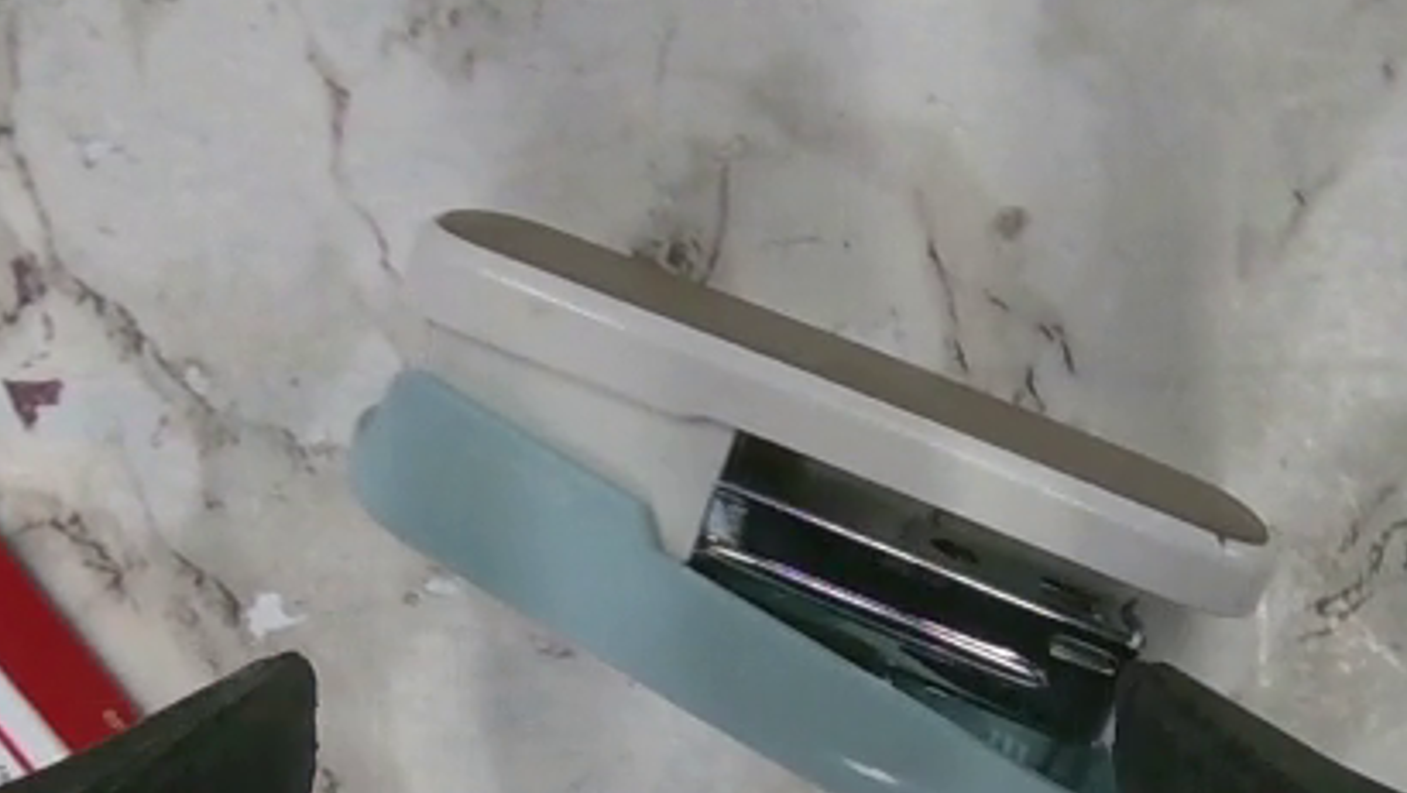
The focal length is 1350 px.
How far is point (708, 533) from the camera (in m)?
0.156
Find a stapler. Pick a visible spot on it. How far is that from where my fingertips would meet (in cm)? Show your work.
Where the fingertips would meet: at (712, 695), depth: about 14.9 cm
Stapler: at (866, 561), depth: about 15.6 cm
Ahead = object depth - fingertip depth = 15.6 - 14.9 = 0.7 cm
Right of the fingertips: about 1.8 cm
Down from the fingertips: about -1.5 cm
Total distance = sqrt(ahead^2 + right^2 + down^2) = sqrt(0.7^2 + 1.8^2 + (-1.5)^2) = 2.4 cm
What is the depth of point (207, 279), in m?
0.184
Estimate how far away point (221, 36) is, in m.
0.175
